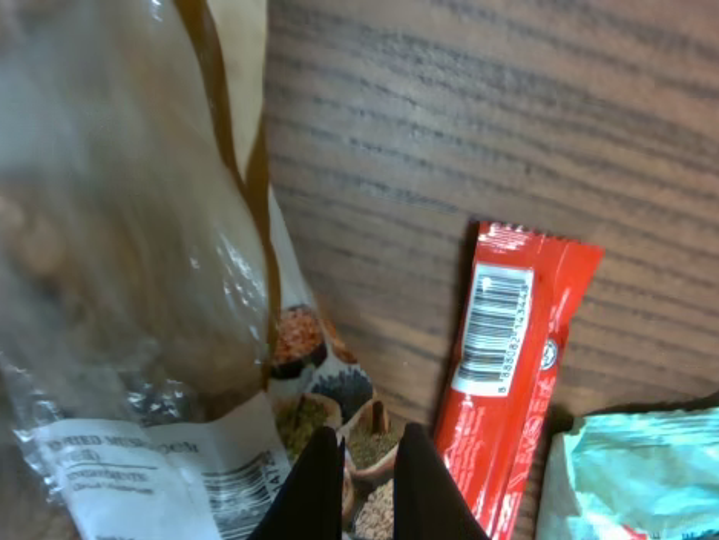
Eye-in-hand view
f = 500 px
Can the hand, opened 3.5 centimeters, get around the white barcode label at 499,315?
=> yes
